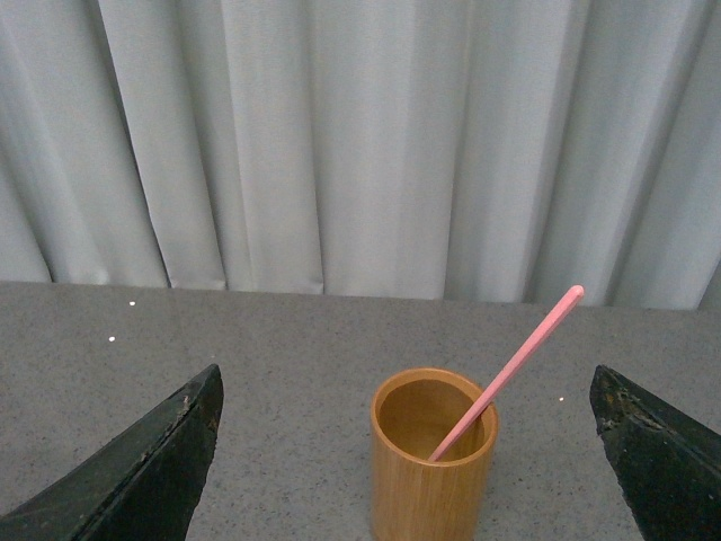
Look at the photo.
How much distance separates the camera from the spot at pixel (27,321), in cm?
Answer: ~58.1cm
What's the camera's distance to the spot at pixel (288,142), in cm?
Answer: ~52.1cm
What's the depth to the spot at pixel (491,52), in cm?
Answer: ~50.9cm
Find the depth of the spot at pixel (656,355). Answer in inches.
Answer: ~20.7in
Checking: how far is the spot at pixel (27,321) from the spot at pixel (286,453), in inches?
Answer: ~16.5in
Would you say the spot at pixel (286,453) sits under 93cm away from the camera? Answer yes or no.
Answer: Yes
